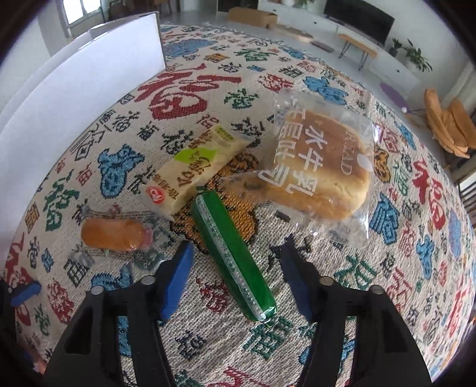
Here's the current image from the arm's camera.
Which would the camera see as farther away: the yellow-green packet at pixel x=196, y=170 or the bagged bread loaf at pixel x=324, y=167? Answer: The yellow-green packet
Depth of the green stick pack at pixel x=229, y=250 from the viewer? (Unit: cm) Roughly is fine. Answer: 10 cm
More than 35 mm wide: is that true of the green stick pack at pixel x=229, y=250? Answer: No
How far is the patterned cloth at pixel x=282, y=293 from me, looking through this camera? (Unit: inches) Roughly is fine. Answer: 5 in
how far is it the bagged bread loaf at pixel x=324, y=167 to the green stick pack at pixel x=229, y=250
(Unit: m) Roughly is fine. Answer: 0.07 m
